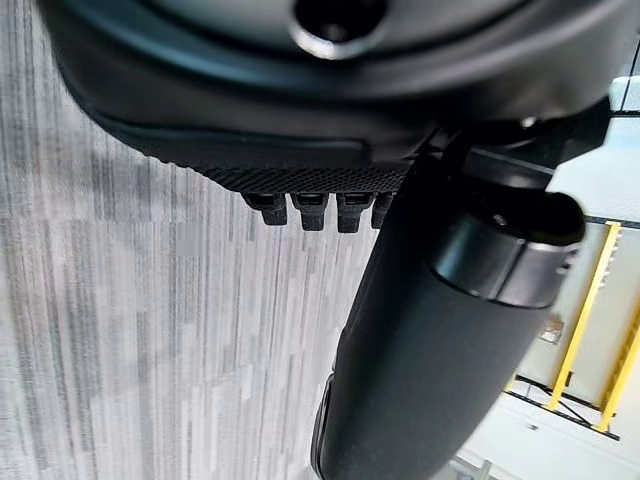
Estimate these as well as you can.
what depth is the point at (70, 117) at
In centimeters, please.
47.3 centimetres.
how far is it the point at (144, 370) to the point at (360, 417)
In centimeters, please.
78.4 centimetres.
At what distance from the camera does the point at (261, 170) appear (centimeters)?
8.6 centimetres.
